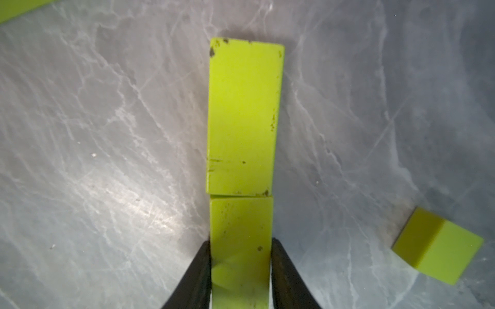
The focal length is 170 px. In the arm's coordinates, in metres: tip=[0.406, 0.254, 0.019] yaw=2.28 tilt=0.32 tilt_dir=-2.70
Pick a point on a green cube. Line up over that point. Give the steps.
Green cube: at (439, 246)
Where the gripper would land: (243, 249)
Error right in the picture: about 0.105 m
Error up in the picture: about 0.004 m
Picture right, in the arm's axes = (cos(yaw), sin(yaw)) = (cos(2.28), sin(2.28)) = (-0.651, 0.759)
Picture up, in the arm's axes = (-sin(yaw), cos(yaw)) = (-0.759, -0.651)
Move = error right * picture right + error up * picture up = 0.105 * (-0.651, 0.759) + 0.004 * (-0.759, -0.651) = (-0.071, 0.077) m
Target = tip + move = (0.406, 0.254) + (-0.071, 0.077) = (0.335, 0.331) m
Length of the move = sqrt((-0.071)^2 + 0.077^2) = 0.105 m
Lined up to begin with (within 0.02 m)? 0.105 >= 0.02, so no
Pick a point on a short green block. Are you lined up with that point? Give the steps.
Short green block: at (241, 219)
Where the gripper would land: (243, 249)
Error right in the picture: about -0.002 m
Error up in the picture: about 0.023 m
Picture right, in the arm's axes = (cos(yaw), sin(yaw)) = (cos(2.28), sin(2.28)) = (-0.651, 0.759)
Picture up, in the arm's axes = (-sin(yaw), cos(yaw)) = (-0.759, -0.651)
Move = error right * picture right + error up * picture up = -0.002 * (-0.651, 0.759) + 0.023 * (-0.759, -0.651) = (-0.016, -0.016) m
Target = tip + move = (0.406, 0.254) + (-0.016, -0.016) = (0.390, 0.238) m
Length of the move = sqrt((-0.016)^2 + (-0.016)^2) = 0.023 m
Lined up (within 0.02 m)? 0.023 >= 0.02, so no
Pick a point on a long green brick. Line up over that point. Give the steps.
Long green brick: at (242, 114)
Where the gripper would land: (243, 249)
Error right in the picture: about -0.002 m
Error up in the picture: about 0.068 m
Picture right, in the arm's axes = (cos(yaw), sin(yaw)) = (cos(2.28), sin(2.28)) = (-0.651, 0.759)
Picture up, in the arm's axes = (-sin(yaw), cos(yaw)) = (-0.759, -0.651)
Move = error right * picture right + error up * picture up = -0.002 * (-0.651, 0.759) + 0.068 * (-0.759, -0.651) = (-0.050, -0.046) m
Target = tip + move = (0.406, 0.254) + (-0.050, -0.046) = (0.356, 0.208) m
Length of the move = sqrt((-0.050)^2 + (-0.046)^2) = 0.068 m
Lined up to begin with (within 0.02 m)? 0.068 >= 0.02, so no
